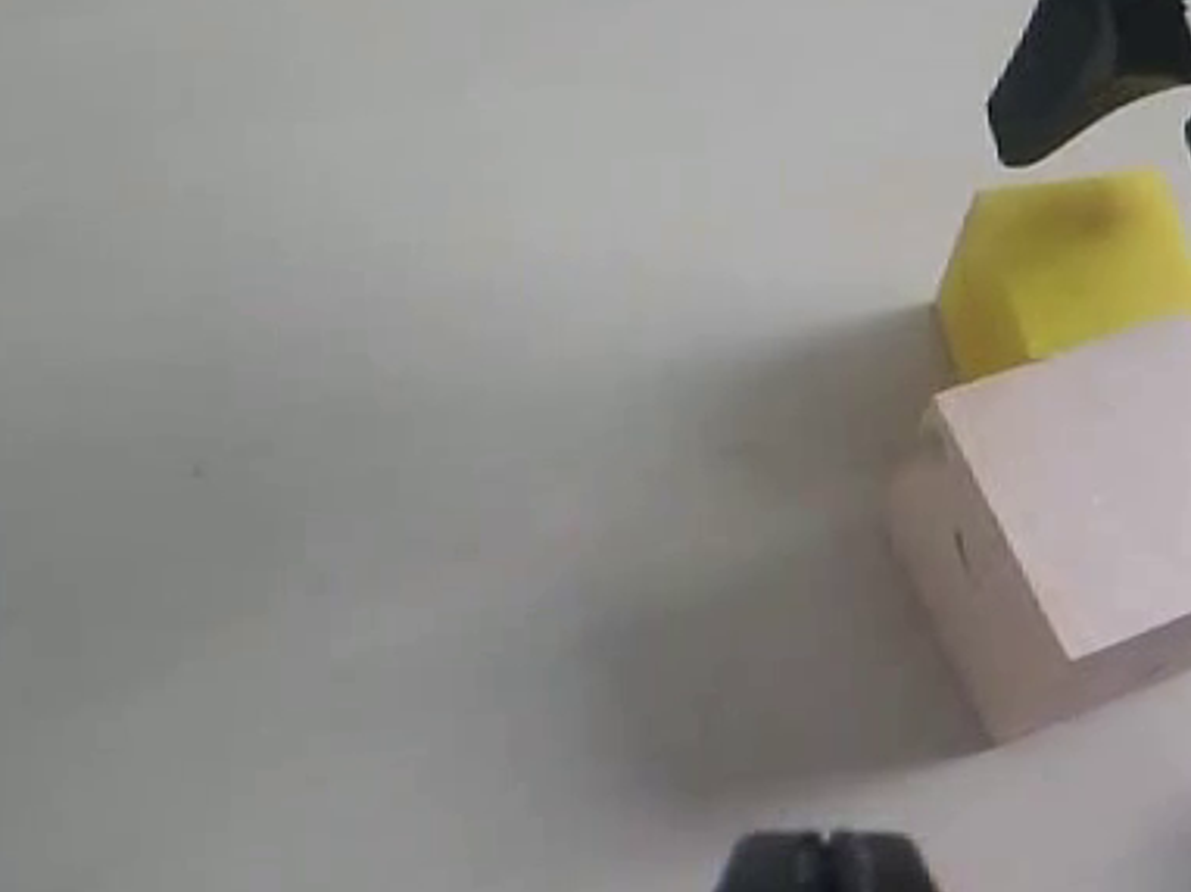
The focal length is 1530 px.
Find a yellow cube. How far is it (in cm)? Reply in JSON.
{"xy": [1061, 266], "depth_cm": 45.2}
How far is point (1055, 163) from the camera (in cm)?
54.9
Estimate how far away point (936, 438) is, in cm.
42.1
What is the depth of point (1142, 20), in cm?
37.9
